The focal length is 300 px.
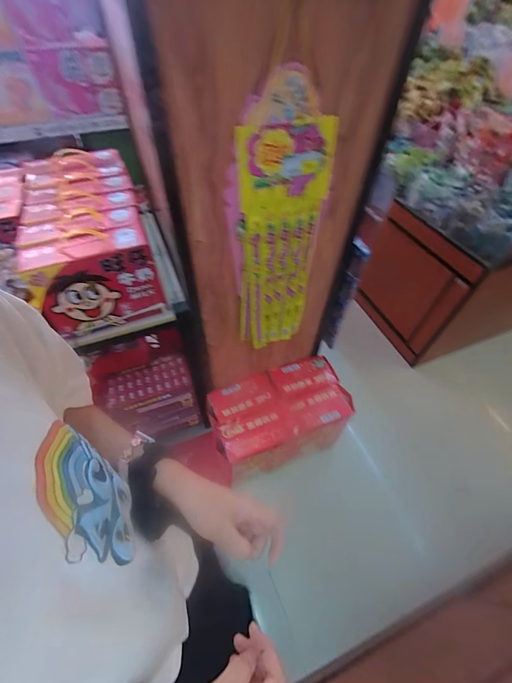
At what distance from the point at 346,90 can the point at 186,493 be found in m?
0.940

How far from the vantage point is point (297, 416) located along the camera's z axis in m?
1.184

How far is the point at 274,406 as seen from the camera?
1.213 m

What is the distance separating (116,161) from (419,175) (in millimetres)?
1336

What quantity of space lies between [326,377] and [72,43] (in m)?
1.739

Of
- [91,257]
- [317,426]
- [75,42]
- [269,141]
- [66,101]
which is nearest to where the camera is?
[269,141]

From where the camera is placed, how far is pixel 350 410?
3.971 feet

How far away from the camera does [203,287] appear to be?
837 millimetres

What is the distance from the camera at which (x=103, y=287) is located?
2.332ft

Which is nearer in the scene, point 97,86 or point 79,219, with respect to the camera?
point 79,219

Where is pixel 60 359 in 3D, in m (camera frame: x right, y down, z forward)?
(-0.214, 0.021, 0.328)

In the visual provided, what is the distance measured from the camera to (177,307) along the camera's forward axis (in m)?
0.838

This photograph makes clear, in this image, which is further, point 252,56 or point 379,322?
point 379,322

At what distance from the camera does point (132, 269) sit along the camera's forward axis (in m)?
0.709

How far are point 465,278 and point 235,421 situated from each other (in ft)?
3.956

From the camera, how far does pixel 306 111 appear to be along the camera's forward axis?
569 millimetres

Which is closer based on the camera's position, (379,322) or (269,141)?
(269,141)

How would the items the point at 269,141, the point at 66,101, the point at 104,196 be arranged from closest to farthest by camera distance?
the point at 269,141 < the point at 104,196 < the point at 66,101

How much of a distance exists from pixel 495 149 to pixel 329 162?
1.313m

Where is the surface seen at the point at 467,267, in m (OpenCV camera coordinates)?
(0.938, -0.319, 1.377)

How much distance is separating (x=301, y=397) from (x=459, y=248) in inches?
36.78

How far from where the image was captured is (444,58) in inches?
73.77

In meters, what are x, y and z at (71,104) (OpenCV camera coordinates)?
(-0.884, -1.130, 1.497)
